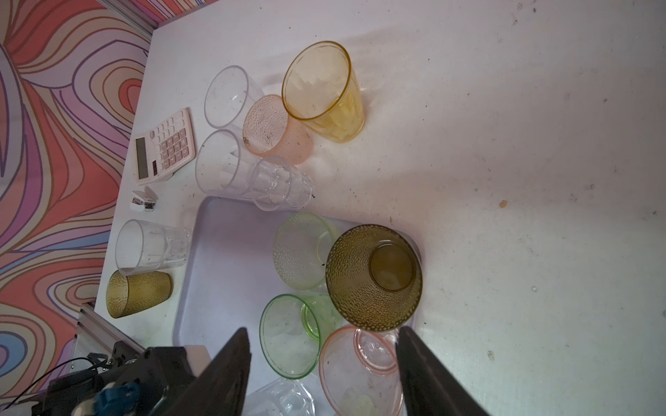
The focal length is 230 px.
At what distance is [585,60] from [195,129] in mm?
572

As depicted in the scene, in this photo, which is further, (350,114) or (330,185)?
(330,185)

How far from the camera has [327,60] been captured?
0.263 metres

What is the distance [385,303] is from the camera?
0.748ft

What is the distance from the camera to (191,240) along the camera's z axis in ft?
1.373

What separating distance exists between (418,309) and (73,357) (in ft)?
2.794

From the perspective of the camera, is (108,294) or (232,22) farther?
(232,22)

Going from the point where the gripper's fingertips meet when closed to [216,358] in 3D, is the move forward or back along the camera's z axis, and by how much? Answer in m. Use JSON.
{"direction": "back", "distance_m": 0.017}

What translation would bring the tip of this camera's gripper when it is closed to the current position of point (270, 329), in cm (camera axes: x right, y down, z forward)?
(-5.3, 7.4, 16.1)

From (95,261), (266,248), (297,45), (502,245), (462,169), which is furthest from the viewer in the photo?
(95,261)

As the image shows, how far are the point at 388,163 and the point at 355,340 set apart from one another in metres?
0.201

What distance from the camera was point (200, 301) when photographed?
1.322 ft

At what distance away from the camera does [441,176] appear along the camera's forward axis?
0.855 ft

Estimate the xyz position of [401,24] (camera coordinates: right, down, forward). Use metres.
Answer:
(0.109, -0.228, 0.307)

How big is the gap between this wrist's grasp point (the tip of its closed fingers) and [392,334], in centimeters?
19.3

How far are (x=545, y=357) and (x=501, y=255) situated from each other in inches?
3.32

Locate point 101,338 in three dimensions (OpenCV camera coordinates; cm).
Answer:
(-49.8, 28.0, 53.2)

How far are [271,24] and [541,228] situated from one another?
1.600 ft

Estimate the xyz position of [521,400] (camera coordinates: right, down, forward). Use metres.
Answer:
(0.179, 0.159, 0.206)

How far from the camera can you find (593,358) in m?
0.190

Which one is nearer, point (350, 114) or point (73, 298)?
point (350, 114)

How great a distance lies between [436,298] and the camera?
0.246 meters

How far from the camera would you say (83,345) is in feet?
1.857

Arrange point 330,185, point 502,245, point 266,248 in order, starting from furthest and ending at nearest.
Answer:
point 266,248, point 330,185, point 502,245

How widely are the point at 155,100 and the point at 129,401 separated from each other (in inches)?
25.03

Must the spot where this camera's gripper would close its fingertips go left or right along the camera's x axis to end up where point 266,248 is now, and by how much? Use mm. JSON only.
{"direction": "left", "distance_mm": 80}

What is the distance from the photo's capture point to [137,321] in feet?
1.586
